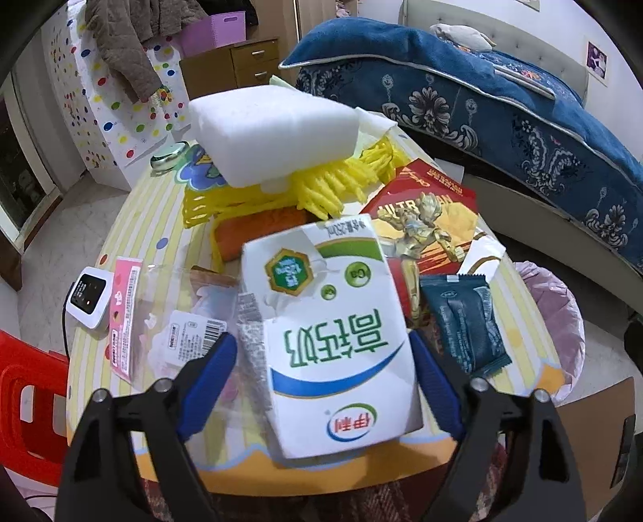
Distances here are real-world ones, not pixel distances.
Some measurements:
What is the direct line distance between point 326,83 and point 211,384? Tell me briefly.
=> Just about 0.611 metres.
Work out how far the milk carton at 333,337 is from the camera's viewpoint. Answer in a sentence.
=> It's 0.105 metres away.
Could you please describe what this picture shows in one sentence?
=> A gripper is positioned over a cluttered table holding a white and green carton, packaged items and a yellow fringed item, with a bed covered in blue patterned bedding in the background.
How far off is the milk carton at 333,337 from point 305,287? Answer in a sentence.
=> I'd say 0.026 metres.
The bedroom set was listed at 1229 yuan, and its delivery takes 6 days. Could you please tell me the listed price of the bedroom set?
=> 1229 yuan
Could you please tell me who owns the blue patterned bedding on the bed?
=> I'm sorry, but the photo can't show who owns the bedding.
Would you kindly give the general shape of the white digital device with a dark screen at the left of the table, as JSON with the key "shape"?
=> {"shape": "rounded square"}
